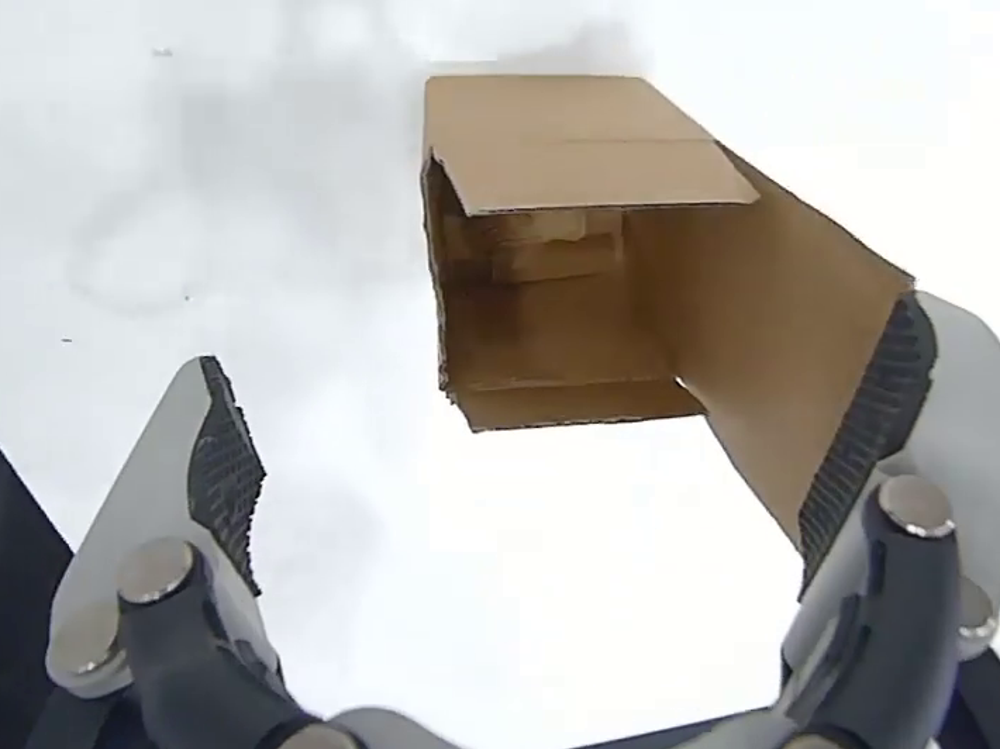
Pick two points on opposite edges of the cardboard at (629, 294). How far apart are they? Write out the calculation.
Physical size ≈ 9.5 cm
Edge pixels: (583, 423), (692, 120)
Size in pixels = sqrt((692 - 583)^2 + (423 - 120)^2) = 322 px
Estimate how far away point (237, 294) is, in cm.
27.6
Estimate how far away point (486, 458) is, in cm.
34.2
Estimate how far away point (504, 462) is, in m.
0.346
